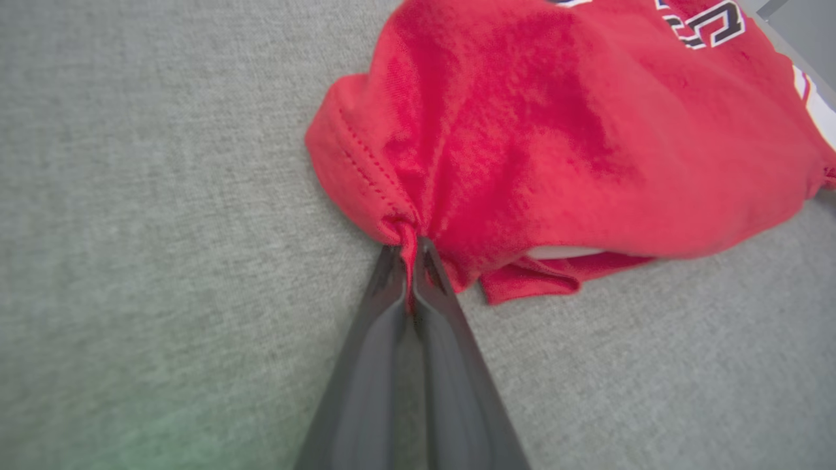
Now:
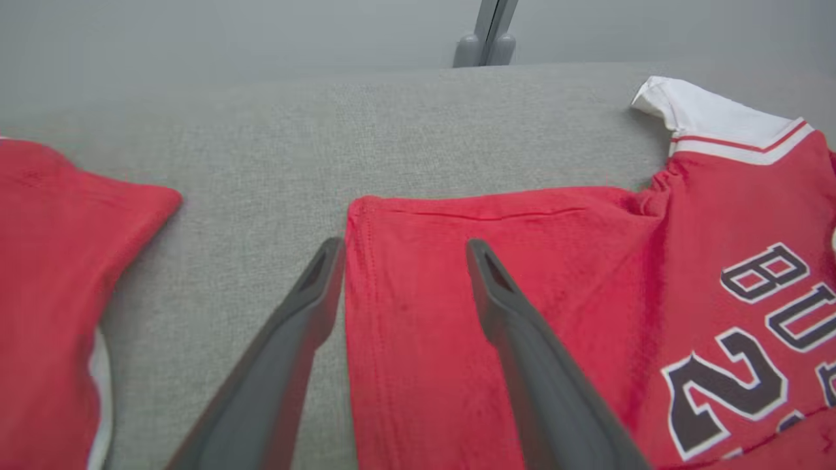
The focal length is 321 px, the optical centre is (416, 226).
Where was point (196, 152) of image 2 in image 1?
out of view
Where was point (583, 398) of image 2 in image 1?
on the gripper
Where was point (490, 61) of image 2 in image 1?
out of view
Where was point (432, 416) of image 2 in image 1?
out of view
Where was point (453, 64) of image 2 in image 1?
out of view
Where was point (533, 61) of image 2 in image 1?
out of view
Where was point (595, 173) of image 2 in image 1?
out of view
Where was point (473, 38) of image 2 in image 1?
out of view
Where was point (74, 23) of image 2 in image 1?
out of view
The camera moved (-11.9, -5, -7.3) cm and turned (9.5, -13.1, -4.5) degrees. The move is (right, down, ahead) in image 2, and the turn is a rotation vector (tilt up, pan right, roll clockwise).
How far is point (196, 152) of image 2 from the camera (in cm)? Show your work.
Same point in image 1: out of view, so can't triangulate
Estimated depth ≈ 21.4 cm
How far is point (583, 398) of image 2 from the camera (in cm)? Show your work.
Same point in image 1: it moves with the camera, so can't triangulate
Estimated depth ≈ 5.8 cm
